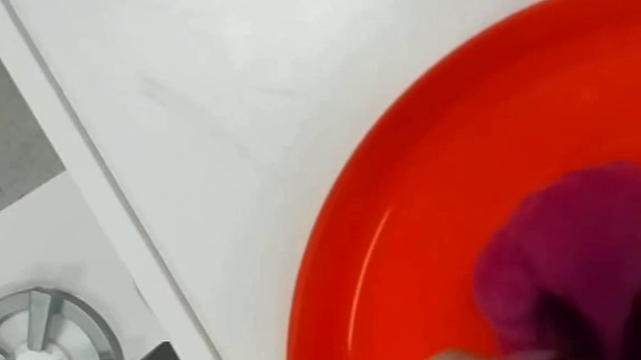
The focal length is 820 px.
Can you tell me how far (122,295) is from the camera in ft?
2.12

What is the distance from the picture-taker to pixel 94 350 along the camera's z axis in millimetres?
648

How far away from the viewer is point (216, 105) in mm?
217

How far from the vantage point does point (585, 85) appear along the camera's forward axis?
0.19m

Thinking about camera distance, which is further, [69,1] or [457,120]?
[69,1]

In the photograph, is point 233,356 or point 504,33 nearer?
point 504,33

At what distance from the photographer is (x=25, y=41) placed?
229 mm

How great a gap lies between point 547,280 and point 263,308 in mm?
86

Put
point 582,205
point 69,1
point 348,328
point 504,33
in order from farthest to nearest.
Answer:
point 69,1 > point 348,328 > point 504,33 > point 582,205

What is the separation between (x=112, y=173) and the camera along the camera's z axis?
0.736ft

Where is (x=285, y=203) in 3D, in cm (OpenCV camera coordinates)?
(-0.8, 0.6, 21.3)

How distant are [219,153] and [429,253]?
60 mm

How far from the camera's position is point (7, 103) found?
116.7cm

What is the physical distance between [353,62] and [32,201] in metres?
0.51

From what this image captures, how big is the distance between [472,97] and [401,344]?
2.51 inches

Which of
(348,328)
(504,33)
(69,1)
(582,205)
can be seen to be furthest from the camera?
(69,1)

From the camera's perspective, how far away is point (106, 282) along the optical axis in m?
0.65

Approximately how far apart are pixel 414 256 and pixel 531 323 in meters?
0.05

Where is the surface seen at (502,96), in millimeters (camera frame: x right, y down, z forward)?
(43, -20, 193)

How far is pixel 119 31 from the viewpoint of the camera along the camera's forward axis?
224 millimetres

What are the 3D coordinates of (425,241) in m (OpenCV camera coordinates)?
(0.026, 0.015, 0.200)

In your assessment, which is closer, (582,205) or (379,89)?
(582,205)

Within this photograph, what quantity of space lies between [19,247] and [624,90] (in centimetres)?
56.9
